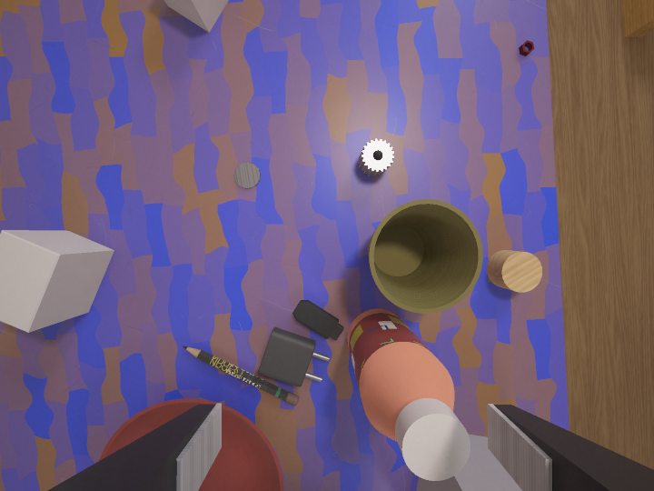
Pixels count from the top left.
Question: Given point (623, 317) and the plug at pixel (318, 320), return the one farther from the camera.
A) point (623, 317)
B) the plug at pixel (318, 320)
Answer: A

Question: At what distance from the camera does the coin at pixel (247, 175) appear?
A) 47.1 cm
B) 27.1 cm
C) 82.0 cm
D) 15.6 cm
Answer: B

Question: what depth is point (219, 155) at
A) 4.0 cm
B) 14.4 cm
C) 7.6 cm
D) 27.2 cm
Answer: D

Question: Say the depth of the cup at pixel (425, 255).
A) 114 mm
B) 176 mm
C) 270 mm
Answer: C

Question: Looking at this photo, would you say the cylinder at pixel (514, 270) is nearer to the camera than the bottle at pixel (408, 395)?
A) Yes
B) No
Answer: B

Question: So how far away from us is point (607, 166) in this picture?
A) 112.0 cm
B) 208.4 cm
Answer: A

